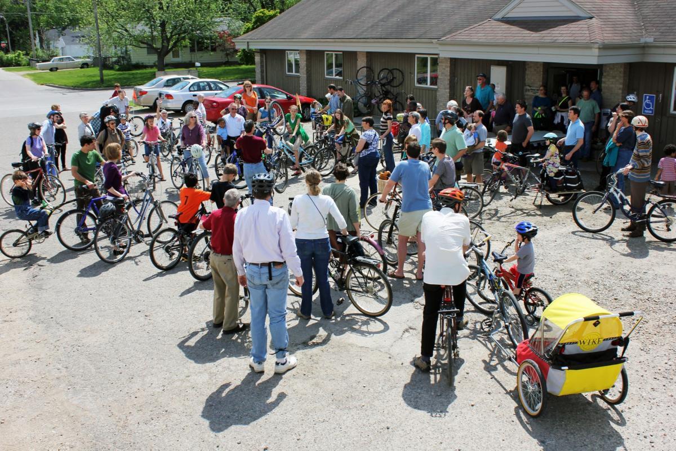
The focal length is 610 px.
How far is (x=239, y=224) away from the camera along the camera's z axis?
246 inches

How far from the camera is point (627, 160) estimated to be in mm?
11750

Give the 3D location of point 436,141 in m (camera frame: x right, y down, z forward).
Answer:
(1.43, -1.22, 8.87)

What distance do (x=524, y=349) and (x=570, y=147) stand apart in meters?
7.73

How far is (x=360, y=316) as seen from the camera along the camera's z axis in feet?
25.6

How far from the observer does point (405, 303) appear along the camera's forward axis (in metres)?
8.12

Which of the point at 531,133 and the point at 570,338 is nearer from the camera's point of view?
the point at 570,338

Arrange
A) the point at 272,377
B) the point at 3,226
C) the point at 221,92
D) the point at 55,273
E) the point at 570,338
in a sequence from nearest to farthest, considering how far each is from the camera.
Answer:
the point at 570,338, the point at 272,377, the point at 55,273, the point at 3,226, the point at 221,92

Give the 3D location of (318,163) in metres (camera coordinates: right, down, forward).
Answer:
(-0.50, -1.55, 15.26)

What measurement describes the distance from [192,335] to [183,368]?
80 centimetres

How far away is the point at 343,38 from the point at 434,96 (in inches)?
186

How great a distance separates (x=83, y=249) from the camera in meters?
10.6

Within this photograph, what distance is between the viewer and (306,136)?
14625 mm

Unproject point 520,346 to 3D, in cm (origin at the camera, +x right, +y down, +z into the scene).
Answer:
(177, 118, 594)

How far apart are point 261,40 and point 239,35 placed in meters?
27.6

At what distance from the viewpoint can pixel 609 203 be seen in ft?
34.2

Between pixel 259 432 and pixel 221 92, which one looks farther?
pixel 221 92

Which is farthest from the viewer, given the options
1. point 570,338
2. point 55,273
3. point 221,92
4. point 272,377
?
point 221,92

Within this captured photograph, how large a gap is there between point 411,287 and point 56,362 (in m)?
4.59

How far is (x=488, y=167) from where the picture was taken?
15.6 metres

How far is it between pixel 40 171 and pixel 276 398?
29.9 feet

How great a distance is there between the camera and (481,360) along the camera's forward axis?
6.68 meters

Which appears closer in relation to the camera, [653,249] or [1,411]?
[1,411]
